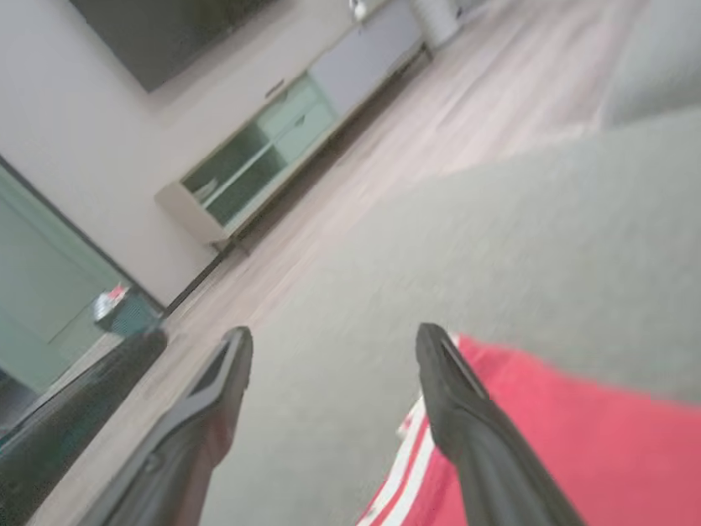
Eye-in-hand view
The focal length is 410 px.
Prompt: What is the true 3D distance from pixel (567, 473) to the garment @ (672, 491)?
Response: 31 mm

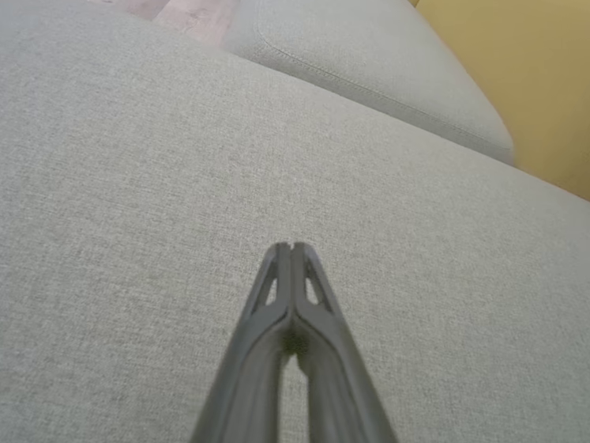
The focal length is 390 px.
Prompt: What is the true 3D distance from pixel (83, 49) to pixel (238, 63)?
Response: 155 mm

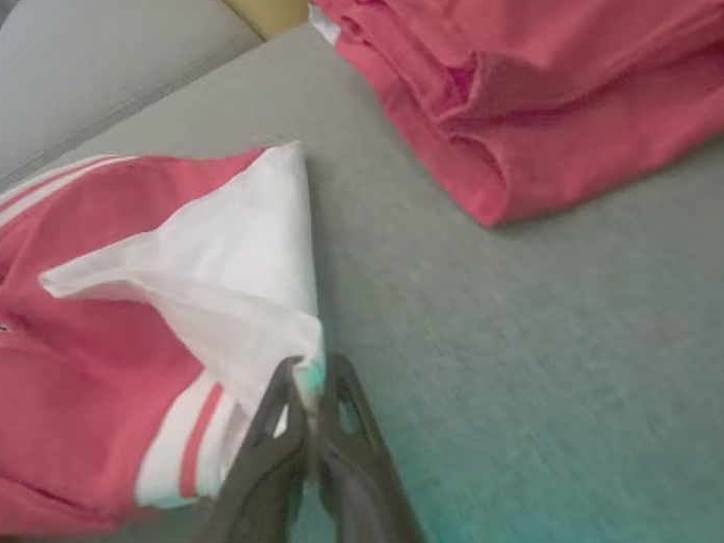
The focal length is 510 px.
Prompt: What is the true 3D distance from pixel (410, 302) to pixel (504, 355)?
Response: 32 mm

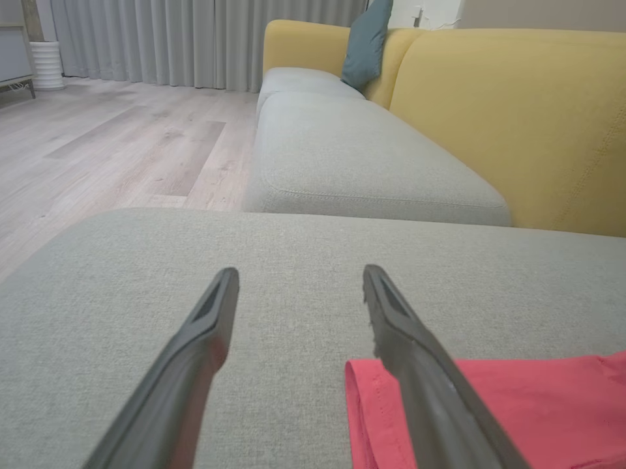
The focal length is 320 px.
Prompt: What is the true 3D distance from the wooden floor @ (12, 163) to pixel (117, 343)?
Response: 1632 mm

